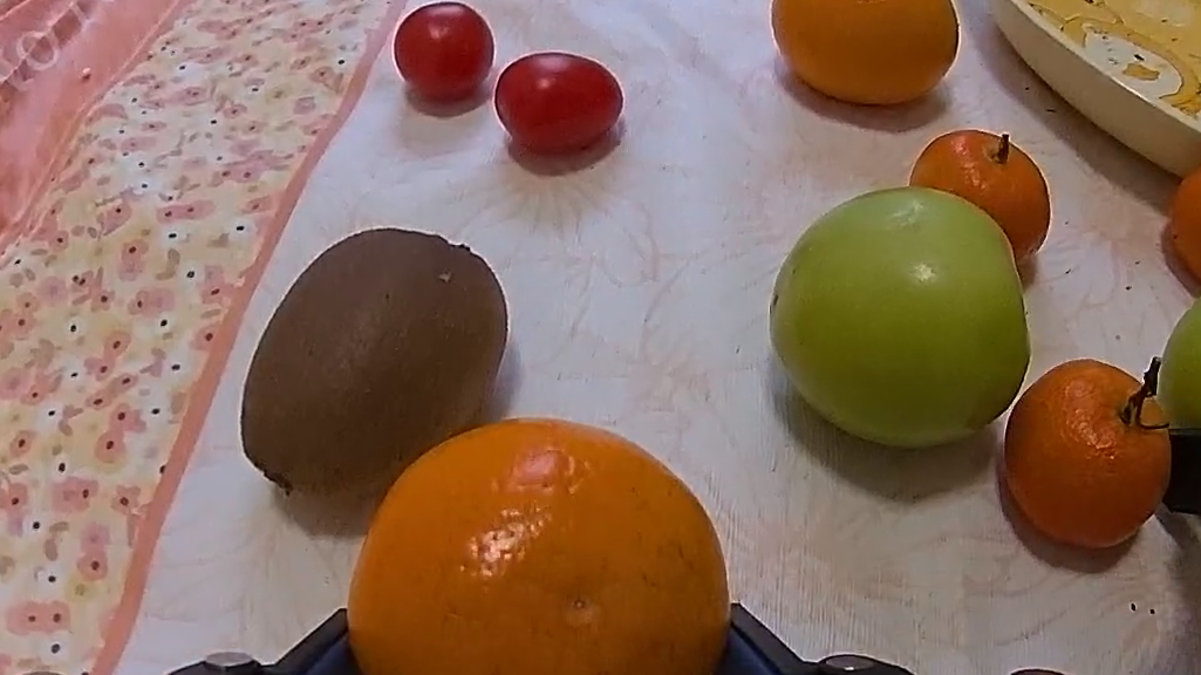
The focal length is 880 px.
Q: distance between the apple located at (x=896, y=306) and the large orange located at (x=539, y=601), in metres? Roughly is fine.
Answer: Around 0.09 m
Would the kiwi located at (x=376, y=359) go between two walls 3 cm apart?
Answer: No
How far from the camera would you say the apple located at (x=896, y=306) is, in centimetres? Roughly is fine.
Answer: Around 15 cm
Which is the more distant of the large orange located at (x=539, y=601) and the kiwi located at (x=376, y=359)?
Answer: The kiwi
